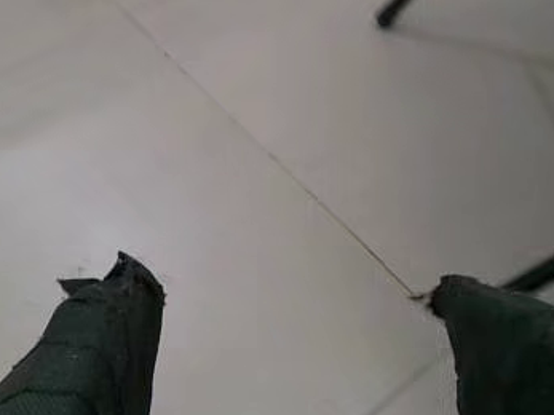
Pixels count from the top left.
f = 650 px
[request] Is the point at x=375, y=75 nearer the camera than the point at x=99, y=312, or is it the reverse?
[reply] point at x=99, y=312
[request] Estimate the camera's range to the point at x=423, y=31. (Unit: inches) Number only.
[reply] 33.6
[request] How far into the scene is the point at x=310, y=67, counting from the camera? (Unit: inches) Number only.
[reply] 31.8
[request] how far away is the point at x=195, y=63 from the camera in this shot
(Unit: inches) Number only.
[reply] 31.5
